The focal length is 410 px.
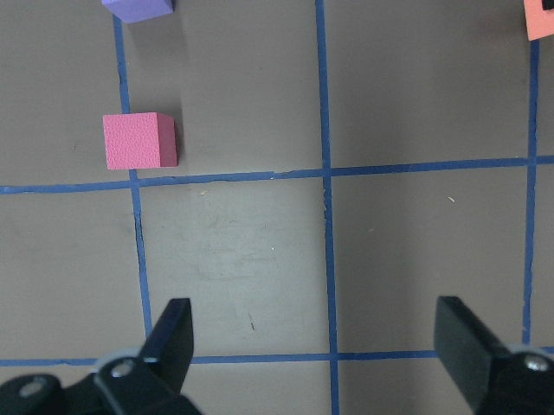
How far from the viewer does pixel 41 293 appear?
535 mm

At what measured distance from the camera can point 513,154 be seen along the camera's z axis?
0.47 m

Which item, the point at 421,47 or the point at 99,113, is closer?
the point at 421,47

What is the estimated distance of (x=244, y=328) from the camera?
52.5 centimetres

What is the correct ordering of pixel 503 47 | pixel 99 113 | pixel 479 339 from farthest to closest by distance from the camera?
1. pixel 99 113
2. pixel 503 47
3. pixel 479 339

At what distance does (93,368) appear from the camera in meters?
0.55

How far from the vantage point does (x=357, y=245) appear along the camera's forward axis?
50.0 cm

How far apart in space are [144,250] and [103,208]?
0.07 metres

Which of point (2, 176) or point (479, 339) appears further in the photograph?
point (2, 176)

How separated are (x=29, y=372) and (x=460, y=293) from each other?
58.3 centimetres

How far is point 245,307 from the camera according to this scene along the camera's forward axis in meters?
0.52

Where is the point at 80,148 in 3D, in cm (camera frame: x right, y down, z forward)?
(-25.5, -7.2, 50.4)

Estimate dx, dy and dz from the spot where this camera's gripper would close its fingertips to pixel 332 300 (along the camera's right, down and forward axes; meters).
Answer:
(0.050, 0.081, 0.353)

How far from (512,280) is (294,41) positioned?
39.0cm

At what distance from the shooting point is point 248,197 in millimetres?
500

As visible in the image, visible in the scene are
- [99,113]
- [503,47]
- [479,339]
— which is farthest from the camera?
[99,113]

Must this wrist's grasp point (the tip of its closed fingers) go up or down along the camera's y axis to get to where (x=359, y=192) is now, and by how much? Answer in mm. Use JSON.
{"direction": "up", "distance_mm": 55}

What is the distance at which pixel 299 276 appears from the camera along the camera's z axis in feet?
1.67

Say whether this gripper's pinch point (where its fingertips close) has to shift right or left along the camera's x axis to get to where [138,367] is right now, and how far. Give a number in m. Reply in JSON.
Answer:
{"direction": "left", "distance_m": 0.048}

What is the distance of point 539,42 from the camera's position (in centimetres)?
45.4

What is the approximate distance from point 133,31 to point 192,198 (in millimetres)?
210

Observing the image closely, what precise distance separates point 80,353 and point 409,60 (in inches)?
22.08

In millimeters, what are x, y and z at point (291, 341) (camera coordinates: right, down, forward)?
(9, 176, 523)

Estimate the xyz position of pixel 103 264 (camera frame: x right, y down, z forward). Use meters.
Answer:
(-0.234, 0.075, 0.524)

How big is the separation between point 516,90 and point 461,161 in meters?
0.10

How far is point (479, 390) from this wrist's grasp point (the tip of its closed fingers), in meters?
0.07

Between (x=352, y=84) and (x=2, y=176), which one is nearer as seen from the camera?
(x=352, y=84)
